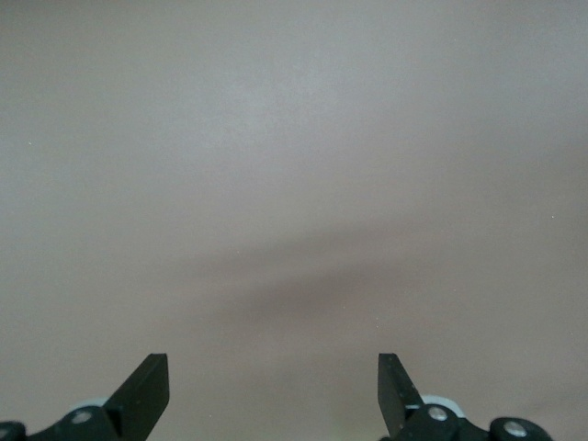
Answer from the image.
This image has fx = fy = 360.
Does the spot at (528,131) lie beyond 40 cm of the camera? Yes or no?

Yes.

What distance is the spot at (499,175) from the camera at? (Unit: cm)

57.8 cm.

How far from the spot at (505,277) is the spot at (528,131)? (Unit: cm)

24.3 cm.

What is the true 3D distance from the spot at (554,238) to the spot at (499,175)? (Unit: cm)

15.1 cm.

